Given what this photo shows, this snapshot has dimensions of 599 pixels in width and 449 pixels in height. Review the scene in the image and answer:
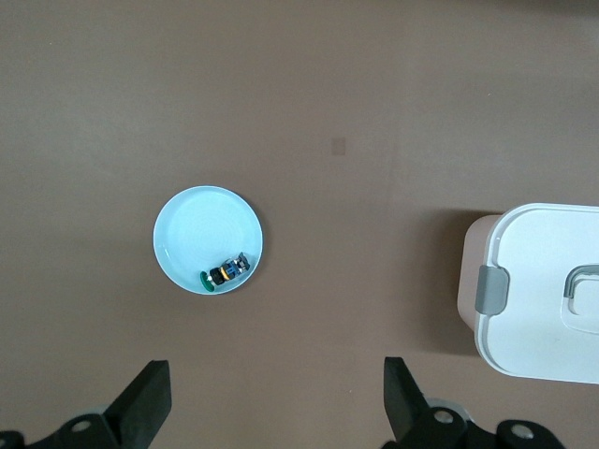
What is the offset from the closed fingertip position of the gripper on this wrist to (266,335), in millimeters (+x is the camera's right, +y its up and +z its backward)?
(-54, -127, -477)

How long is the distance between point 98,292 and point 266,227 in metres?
0.319

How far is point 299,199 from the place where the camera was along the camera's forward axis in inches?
24.26

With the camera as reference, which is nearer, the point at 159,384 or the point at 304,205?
the point at 159,384

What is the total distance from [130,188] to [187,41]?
0.859 ft

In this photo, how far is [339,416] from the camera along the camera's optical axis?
656 mm

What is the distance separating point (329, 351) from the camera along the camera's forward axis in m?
0.643

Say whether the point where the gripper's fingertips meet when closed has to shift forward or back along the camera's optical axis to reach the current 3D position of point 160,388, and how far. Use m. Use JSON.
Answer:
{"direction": "back", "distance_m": 0.024}

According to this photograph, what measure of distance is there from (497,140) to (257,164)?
1.323 feet

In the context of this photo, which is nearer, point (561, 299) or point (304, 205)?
point (561, 299)

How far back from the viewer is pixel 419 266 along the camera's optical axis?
24.65 inches

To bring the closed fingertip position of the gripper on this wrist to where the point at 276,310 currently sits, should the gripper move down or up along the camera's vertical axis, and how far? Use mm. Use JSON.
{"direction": "down", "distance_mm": 81}

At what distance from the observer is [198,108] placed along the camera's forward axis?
602 millimetres

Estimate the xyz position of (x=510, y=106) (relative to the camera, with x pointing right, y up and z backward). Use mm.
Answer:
(346, 203, -597)

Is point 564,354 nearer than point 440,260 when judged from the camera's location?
Yes

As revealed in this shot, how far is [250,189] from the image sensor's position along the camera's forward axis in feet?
2.018

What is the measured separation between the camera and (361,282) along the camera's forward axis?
0.630 meters

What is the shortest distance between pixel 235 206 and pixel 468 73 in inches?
17.47

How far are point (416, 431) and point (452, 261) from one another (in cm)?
57.4

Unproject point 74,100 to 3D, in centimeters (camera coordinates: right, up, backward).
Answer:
(-38.2, 21.5, -60.3)

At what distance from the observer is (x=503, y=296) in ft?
1.552

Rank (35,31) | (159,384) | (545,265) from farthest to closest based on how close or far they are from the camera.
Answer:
(35,31) > (545,265) > (159,384)

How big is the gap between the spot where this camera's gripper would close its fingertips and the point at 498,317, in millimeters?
416

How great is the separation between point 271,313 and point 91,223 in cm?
35.0

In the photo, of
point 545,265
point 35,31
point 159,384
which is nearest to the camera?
point 159,384

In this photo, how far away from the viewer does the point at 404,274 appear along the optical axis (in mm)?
628

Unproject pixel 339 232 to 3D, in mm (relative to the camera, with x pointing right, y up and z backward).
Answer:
(63, -7, -621)
